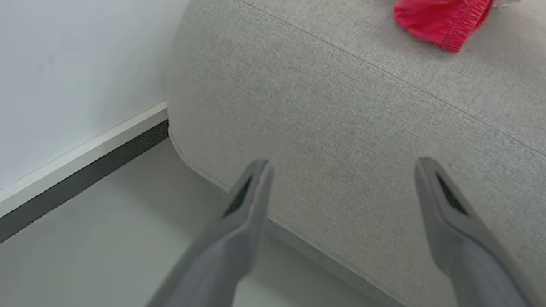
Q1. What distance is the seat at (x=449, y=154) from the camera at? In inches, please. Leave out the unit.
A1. 10.2

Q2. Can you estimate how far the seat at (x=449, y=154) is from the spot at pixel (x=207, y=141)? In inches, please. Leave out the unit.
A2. 10.1

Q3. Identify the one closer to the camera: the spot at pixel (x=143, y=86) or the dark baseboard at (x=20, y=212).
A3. dark baseboard at (x=20, y=212)

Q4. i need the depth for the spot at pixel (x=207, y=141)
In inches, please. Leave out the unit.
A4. 16.0

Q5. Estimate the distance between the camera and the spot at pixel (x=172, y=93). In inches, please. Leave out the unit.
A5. 16.3

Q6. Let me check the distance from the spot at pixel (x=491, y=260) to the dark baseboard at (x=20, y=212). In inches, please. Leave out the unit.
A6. 20.8

